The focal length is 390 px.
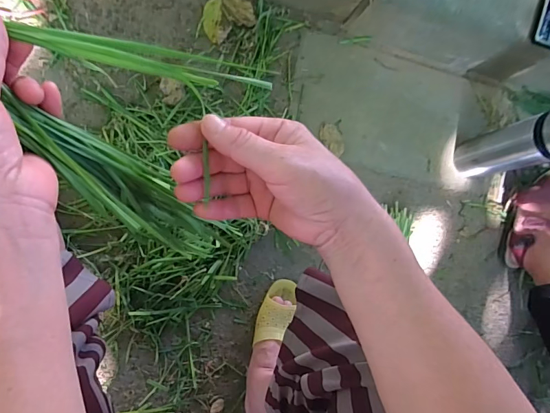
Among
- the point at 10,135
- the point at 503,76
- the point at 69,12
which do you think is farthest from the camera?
the point at 503,76

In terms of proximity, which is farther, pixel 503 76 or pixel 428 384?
pixel 503 76

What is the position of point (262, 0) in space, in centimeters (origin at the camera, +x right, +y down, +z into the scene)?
(-2.8, -37.6, 78.1)

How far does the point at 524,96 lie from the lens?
973 mm

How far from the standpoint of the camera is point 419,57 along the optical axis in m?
0.881

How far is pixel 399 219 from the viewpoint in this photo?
82.1 centimetres

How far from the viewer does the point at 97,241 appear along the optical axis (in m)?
0.677

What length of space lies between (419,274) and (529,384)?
0.889 m

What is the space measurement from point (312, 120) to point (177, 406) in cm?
61.9

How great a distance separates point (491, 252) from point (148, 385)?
2.604 feet

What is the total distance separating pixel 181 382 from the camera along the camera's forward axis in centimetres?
69.3

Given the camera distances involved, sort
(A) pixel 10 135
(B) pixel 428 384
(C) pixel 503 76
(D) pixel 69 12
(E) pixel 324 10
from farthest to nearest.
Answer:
(C) pixel 503 76, (E) pixel 324 10, (D) pixel 69 12, (B) pixel 428 384, (A) pixel 10 135

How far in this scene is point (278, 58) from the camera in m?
0.799

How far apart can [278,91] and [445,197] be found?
0.428 metres

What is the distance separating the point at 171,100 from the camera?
719 millimetres

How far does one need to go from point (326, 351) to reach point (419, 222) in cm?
50.3

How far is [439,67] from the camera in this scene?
2.965 feet

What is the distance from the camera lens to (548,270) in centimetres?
81.1

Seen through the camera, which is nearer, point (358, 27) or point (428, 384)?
point (428, 384)

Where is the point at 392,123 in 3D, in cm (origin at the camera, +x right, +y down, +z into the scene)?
(23.8, -16.5, 86.8)

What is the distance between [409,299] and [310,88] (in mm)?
612

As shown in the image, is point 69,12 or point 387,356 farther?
point 69,12

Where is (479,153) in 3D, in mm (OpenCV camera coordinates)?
(407, -98, 853)
